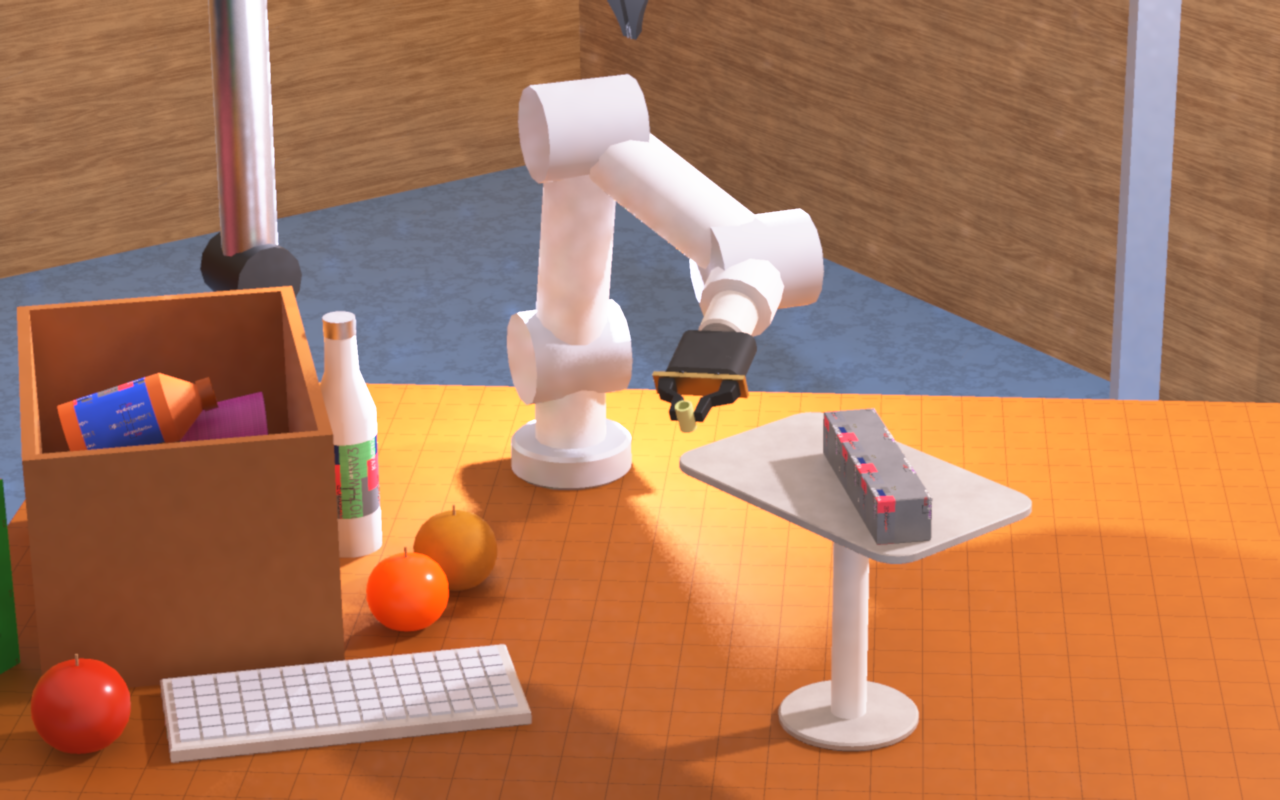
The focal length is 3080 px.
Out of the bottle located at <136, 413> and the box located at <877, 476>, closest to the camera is the box.
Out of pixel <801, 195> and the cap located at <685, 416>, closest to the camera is the cap located at <685, 416>.
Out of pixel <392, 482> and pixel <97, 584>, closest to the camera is pixel <97, 584>.
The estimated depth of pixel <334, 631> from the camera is two hundred sixty-eight centimetres.
